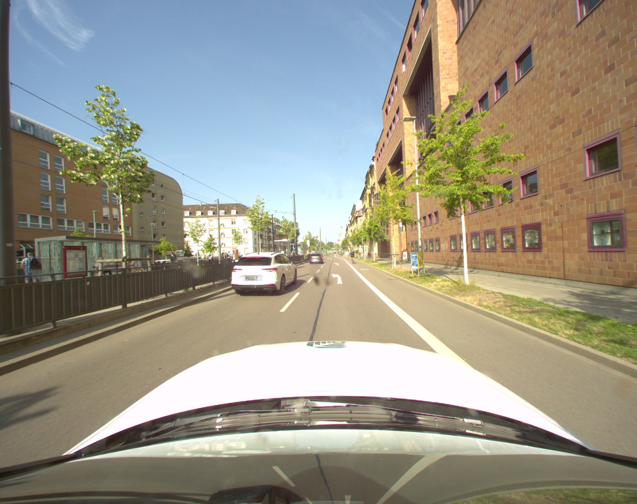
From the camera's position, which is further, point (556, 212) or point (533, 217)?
point (533, 217)

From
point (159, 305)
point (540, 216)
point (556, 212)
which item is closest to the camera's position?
point (159, 305)

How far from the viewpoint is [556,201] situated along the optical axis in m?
7.73

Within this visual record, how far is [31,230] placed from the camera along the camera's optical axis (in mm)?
29076

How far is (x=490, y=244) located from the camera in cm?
1153

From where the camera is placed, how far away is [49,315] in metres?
4.21

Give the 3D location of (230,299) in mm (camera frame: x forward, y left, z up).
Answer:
(7982, 3091, -1627)

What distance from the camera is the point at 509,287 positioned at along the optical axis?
784cm

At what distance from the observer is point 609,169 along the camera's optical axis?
625cm

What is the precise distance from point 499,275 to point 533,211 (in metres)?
3.20

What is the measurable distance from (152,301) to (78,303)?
192 cm

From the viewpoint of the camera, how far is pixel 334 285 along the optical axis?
11.0 m

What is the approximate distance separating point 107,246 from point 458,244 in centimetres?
2491

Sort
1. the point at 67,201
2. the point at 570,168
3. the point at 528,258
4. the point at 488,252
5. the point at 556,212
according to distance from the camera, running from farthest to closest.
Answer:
the point at 67,201 → the point at 488,252 → the point at 528,258 → the point at 556,212 → the point at 570,168

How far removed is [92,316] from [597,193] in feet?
42.1

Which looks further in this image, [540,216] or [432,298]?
[540,216]

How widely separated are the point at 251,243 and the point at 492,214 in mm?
75462

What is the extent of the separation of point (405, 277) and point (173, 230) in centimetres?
5565

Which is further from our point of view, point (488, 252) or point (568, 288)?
point (488, 252)

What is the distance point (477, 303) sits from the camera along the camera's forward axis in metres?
6.40

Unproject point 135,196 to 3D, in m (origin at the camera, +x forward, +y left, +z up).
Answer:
(6.93, 5.47, 1.57)

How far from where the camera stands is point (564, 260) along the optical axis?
298 inches

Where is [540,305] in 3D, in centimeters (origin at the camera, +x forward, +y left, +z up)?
(557, -508, -126)
